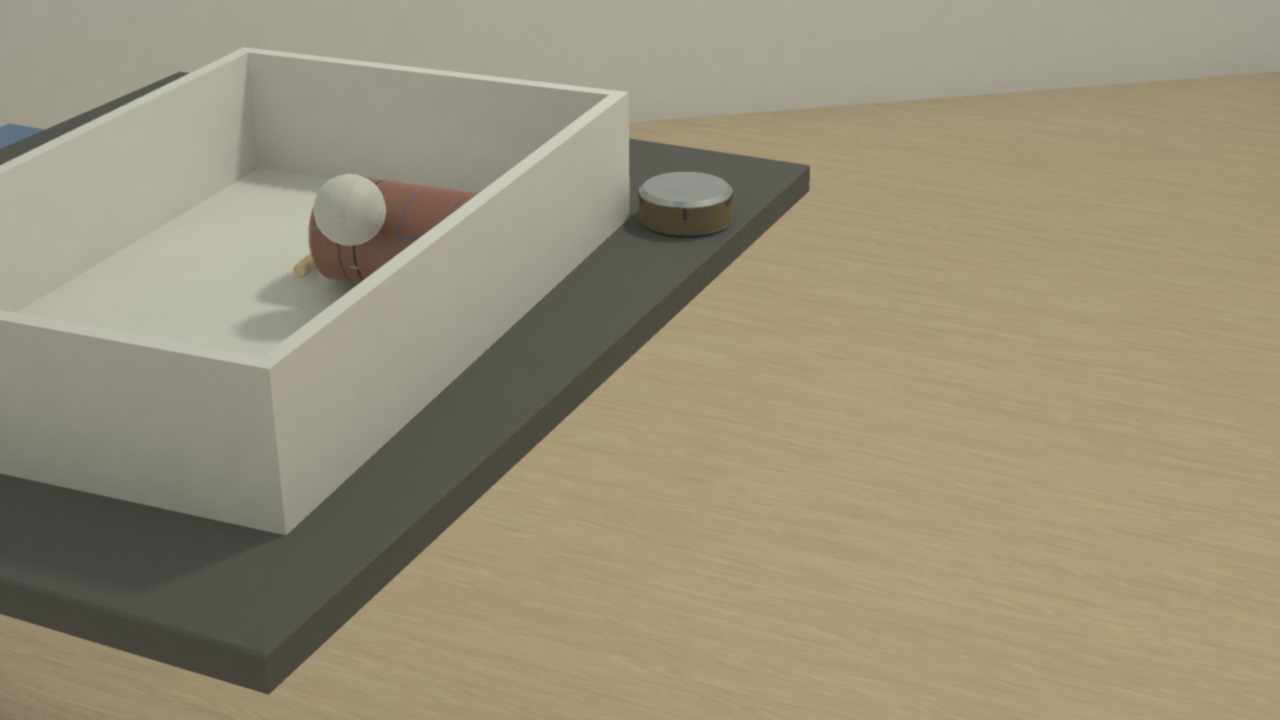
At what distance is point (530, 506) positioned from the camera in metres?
2.887

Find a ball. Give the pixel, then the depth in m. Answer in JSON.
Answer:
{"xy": [349, 209], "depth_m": 1.434}

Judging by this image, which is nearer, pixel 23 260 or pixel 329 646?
pixel 23 260

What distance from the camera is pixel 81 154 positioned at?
1.547 meters

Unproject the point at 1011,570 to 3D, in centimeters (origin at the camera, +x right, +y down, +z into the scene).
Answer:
(54.9, 31.1, 271.4)

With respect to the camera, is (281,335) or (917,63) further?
(917,63)

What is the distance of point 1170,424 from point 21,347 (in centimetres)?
232.3

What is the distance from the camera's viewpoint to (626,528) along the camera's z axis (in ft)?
9.271

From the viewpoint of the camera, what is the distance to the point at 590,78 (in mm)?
4508

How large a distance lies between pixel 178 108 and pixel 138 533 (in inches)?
23.23

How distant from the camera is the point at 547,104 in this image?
1.661 m

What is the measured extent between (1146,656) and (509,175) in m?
1.442

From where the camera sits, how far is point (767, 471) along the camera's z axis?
2984mm

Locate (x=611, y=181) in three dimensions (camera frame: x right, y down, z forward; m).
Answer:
(-0.025, -0.159, 1.635)

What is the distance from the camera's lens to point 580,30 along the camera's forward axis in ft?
14.601

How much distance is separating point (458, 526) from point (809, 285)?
1.110 metres

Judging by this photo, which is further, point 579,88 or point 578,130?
point 579,88

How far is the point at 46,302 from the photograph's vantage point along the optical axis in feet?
4.980
